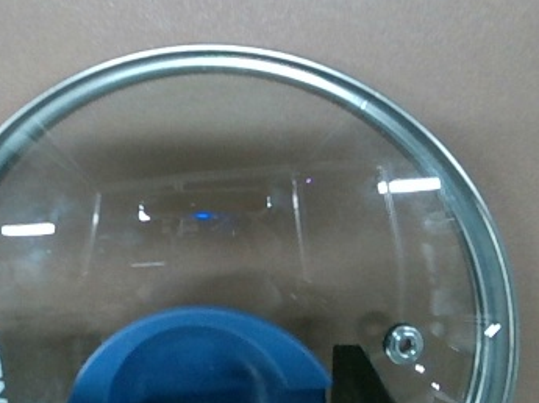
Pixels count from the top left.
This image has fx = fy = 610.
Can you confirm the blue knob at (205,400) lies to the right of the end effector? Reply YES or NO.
YES
